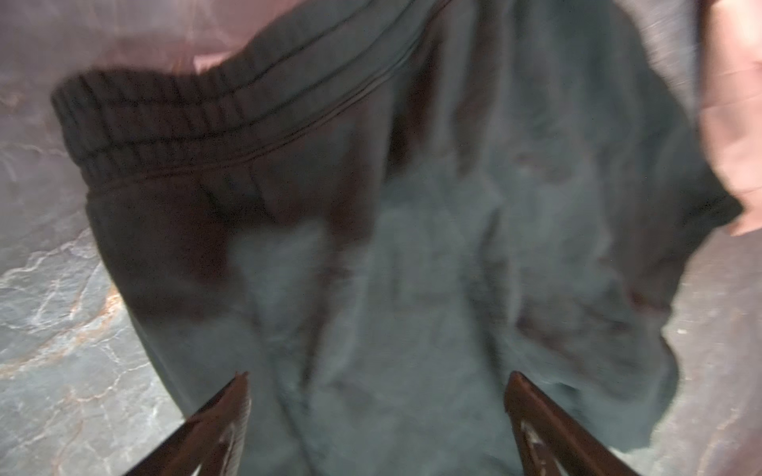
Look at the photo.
- State the distance between the gripper fingertips and the elastic waistband.
- Approx. 0.167 m.
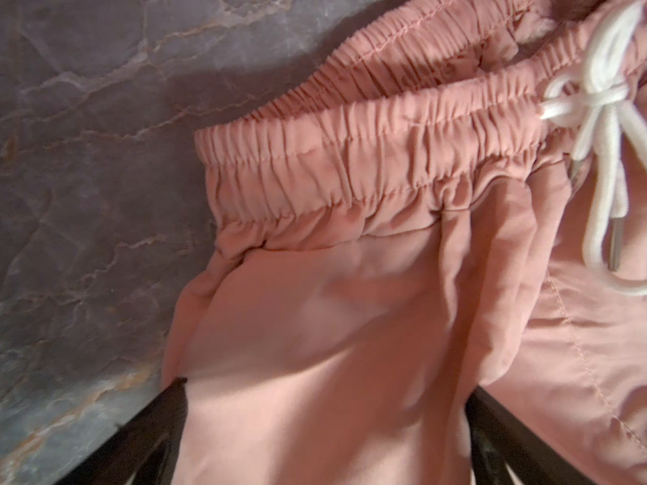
- State the distance between the gripper fingertips and the cloth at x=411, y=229.
- Approx. 0.064 m.
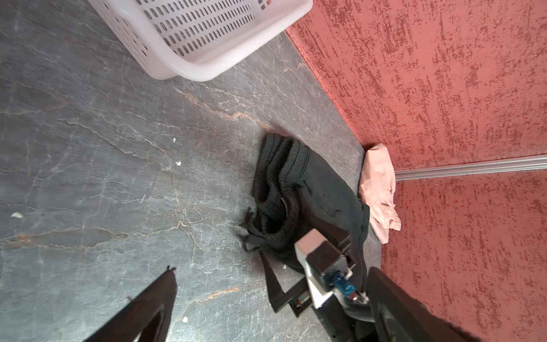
- State the distance between the gripper fingertips and the black cloth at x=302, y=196.
- Approx. 0.254 m.
